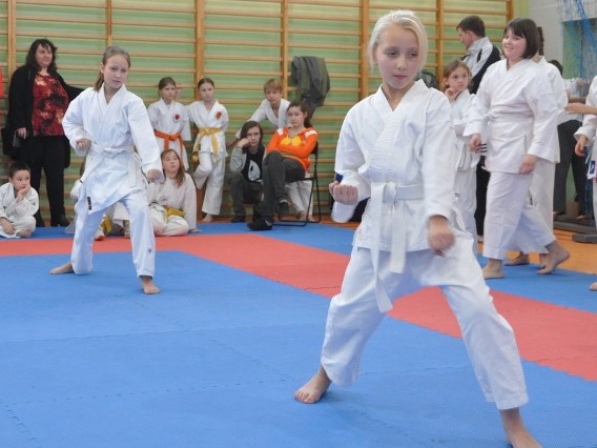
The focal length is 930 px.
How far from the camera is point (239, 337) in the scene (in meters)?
4.02

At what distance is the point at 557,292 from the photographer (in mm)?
5400

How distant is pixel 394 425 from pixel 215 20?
785 cm

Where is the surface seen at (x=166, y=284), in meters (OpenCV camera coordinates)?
(-0.79, 0.36, 5.57)

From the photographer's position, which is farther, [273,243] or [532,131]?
[273,243]

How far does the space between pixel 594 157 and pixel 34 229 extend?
4.91m

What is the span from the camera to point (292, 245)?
772cm

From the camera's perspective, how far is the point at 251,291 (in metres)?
5.29

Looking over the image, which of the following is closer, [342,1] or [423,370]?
[423,370]

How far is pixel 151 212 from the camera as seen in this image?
333 inches

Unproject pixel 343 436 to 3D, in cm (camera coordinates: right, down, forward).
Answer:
(13, 61, 266)

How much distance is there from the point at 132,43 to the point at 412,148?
7.43 metres

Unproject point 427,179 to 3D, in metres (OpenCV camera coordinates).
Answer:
(0.37, -0.13, 2.65)

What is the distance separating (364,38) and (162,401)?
26.4 ft

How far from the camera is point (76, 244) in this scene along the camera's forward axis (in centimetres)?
580

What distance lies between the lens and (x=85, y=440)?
2.58 meters

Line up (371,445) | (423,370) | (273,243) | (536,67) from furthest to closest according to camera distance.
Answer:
(273,243)
(536,67)
(423,370)
(371,445)

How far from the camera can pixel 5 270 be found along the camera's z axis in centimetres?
603

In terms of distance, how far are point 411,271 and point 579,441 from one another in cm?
66

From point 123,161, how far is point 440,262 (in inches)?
126

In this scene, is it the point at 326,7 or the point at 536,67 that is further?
the point at 326,7

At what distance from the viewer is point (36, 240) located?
7.95 meters

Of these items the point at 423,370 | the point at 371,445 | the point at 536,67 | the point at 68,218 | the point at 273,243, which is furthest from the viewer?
the point at 68,218
